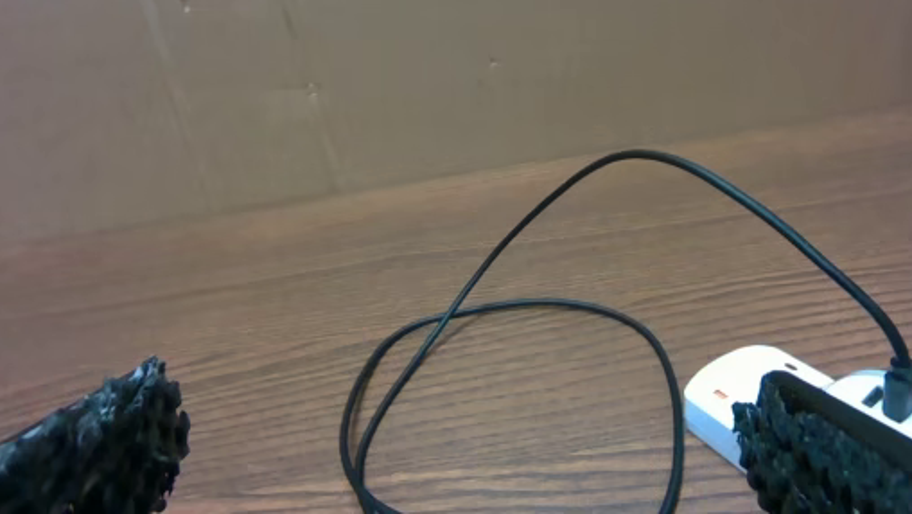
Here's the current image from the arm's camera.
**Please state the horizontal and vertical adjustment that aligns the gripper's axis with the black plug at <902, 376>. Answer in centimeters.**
Move the gripper 16.1 centimeters to the right and 8.4 centimeters down.

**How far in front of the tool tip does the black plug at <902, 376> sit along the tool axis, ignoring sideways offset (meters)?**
Approx. 0.098 meters.

